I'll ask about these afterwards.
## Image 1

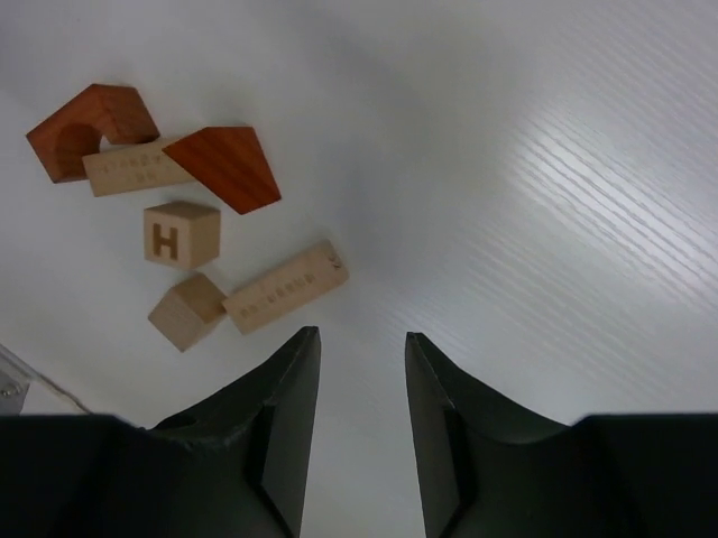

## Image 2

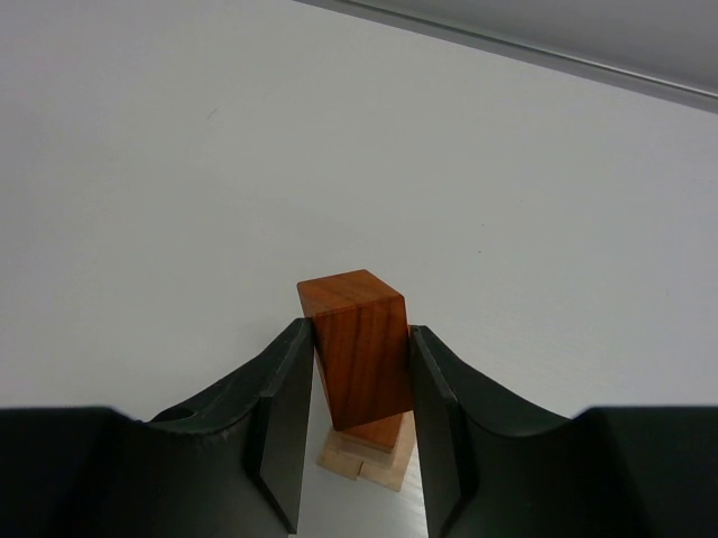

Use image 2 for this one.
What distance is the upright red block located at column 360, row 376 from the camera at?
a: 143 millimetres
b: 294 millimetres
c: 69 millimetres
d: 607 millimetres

a: 143 millimetres

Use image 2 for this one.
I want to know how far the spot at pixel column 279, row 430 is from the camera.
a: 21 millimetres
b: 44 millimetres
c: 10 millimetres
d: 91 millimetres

d: 91 millimetres

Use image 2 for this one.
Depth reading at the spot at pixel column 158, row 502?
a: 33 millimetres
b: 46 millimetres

b: 46 millimetres

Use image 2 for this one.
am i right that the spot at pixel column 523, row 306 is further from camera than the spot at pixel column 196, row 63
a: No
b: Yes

a: No

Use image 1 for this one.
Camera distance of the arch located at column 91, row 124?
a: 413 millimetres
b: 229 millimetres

b: 229 millimetres

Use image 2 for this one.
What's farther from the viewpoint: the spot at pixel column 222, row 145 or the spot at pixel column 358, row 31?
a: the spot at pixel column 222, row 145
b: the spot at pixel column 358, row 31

b: the spot at pixel column 358, row 31

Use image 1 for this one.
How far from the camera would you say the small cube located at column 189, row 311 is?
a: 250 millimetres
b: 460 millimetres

a: 250 millimetres

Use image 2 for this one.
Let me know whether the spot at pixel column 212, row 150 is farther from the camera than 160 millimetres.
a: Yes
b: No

a: Yes

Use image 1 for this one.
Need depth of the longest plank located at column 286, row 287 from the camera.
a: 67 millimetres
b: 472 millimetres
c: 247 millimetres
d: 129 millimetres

c: 247 millimetres

